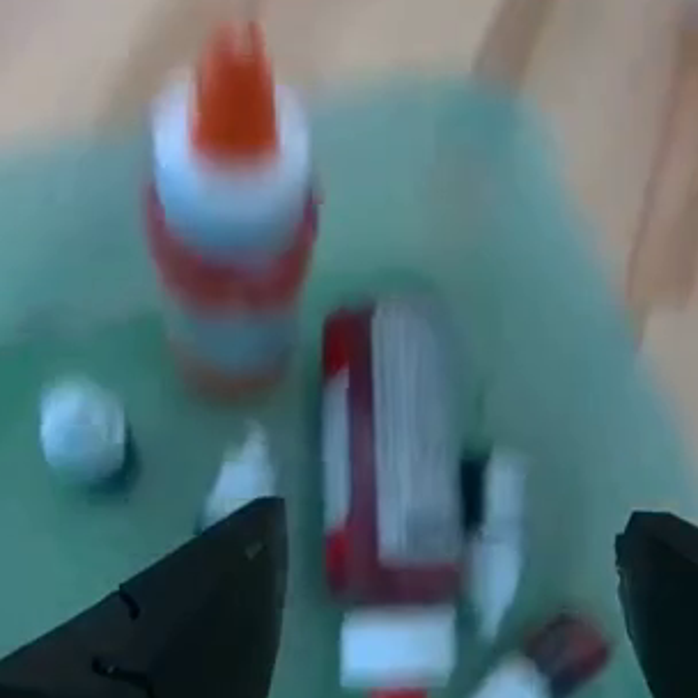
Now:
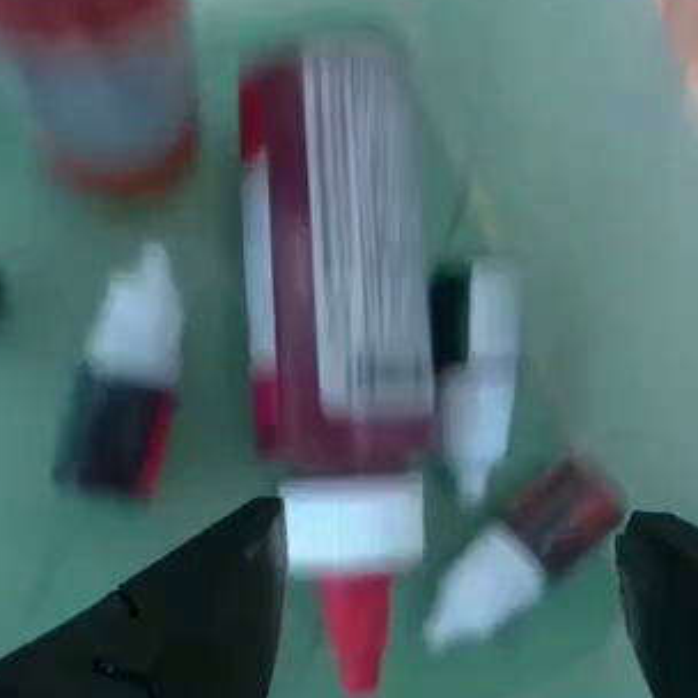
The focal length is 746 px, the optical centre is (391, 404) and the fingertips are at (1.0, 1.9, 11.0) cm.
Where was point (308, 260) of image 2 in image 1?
[372, 447]
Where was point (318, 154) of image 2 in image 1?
[380, 373]
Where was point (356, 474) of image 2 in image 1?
[403, 605]
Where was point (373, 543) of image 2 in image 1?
[413, 661]
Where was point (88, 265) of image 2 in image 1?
[207, 447]
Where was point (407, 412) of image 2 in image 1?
[441, 560]
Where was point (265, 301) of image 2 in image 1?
[339, 476]
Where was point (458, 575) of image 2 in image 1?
[479, 697]
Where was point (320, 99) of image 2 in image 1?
[384, 336]
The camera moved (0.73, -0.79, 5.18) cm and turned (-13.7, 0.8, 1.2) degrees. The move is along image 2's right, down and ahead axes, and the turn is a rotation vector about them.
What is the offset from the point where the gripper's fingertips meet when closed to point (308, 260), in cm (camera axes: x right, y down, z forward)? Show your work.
Same point in image 1: (372, 447)
Lens distortion: small
Corrected for the turn = (372, 447) rotated by (13.7, -0.8, -1.2) degrees = (360, 268)
Disparity in x = 360 - 308 = 52 px
Pixels from centre = 360 - 391 = -31 px
Depth = (focal length * move right - pixels from centre * move ahead) / disparity = (746 * 0.73 - (-31) * 5.18) / 52 = (544.58 - (-160.58)) / 52 = 705.16 / 52 = 13.6 cm
Right of the camera = (x - centre x) * depth / focal length = (308 - 391) * 13.6 / 746 = -1.5 cm
Down from the camera = (y - centre y) * depth / focal length = (260 - 404) * 13.6 / 746 = -2.6 cm
From the fingertips = (right, down, depth) - fingertips = (-1.5, -2.6, 13.6) - (1.0, 1.9, 11.0) = (-2.5, -4.5, 2.6) cm
Between the fingers? no
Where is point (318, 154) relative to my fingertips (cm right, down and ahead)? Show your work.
Same point in image 1: (380, 373)
Lens distortion: small
Corrected for the turn = (380, 373) rotated by (13.7, -0.8, -1.2) degrees = (366, 189)
Disparity in x = 366 - 318 = 48 px
Pixels from centre = 366 - 391 = -25 px
Depth = (focal length * move right - pixels from centre * move ahead) / disparity = (746 * 0.73 - (-25) * 5.18) / 48 = (544.58 - (-129.5)) / 48 = 674.08 / 48 = 14.0 cm
Right of the camera = (x - centre x) * depth / focal length = (318 - 391) * 14.0 / 746 = -1.4 cm
Down from the camera = (y - centre y) * depth / focal length = (154 - 404) * 14.0 / 746 = -4.7 cm
From the fingertips = (right, down, depth) - fingertips = (-1.4, -4.7, 14.0) - (1.0, 1.9, 11.0) = (-2.4, -6.6, 3.0) cm
Between the fingers? no
